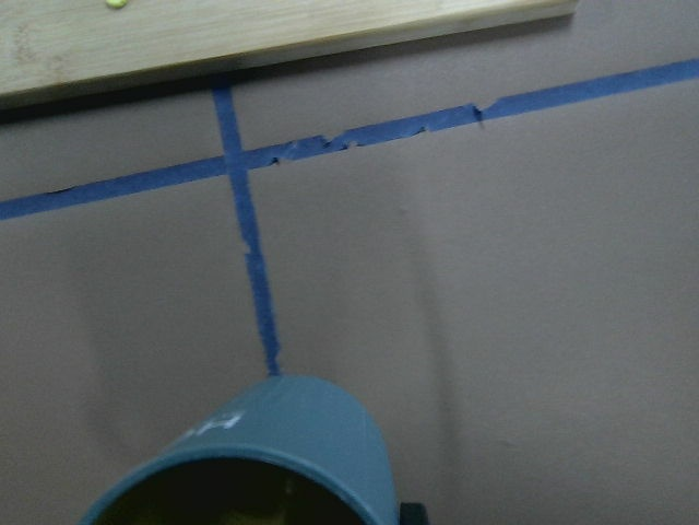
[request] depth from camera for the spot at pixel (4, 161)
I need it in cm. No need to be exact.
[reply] About 27 cm
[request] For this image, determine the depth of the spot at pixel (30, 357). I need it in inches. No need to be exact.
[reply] About 10 in
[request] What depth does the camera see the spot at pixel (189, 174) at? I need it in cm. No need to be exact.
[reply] About 26 cm
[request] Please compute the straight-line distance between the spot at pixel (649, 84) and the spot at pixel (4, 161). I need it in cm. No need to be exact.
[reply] About 34 cm
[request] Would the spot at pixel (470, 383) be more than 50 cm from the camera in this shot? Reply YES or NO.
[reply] NO
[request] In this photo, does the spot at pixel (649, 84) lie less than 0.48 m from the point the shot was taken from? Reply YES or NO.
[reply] YES
